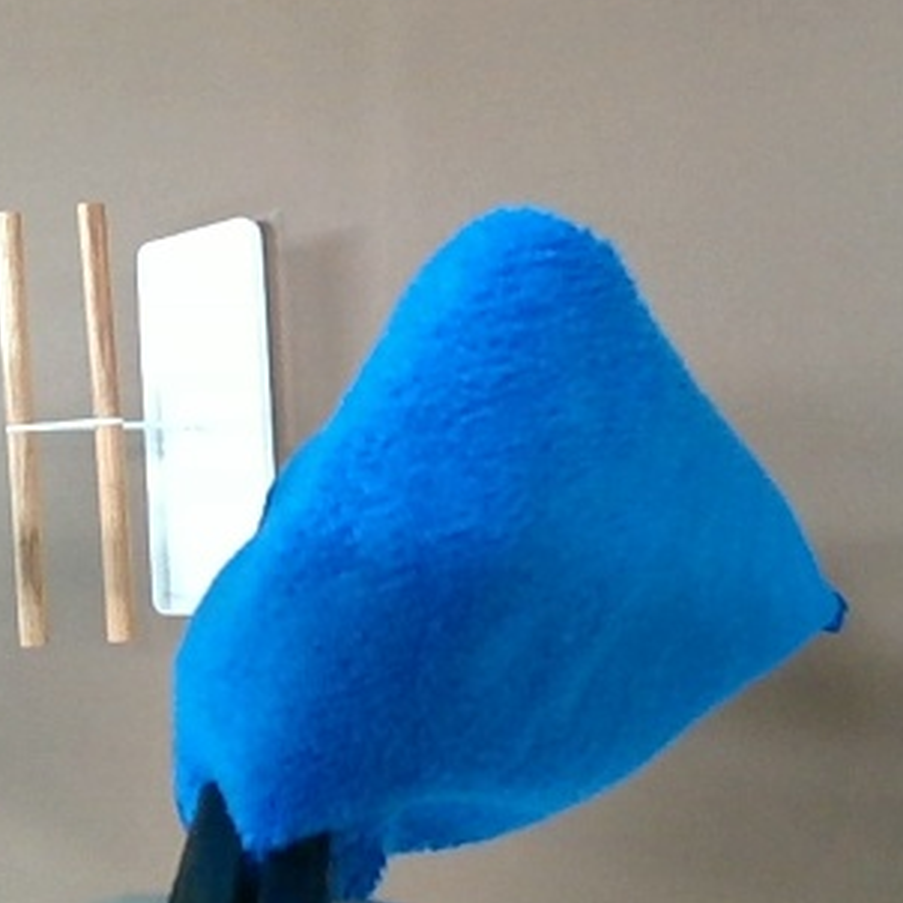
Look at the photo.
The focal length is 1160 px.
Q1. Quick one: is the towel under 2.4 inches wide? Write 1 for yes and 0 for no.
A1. 0

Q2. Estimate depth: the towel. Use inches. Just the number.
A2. 5.4

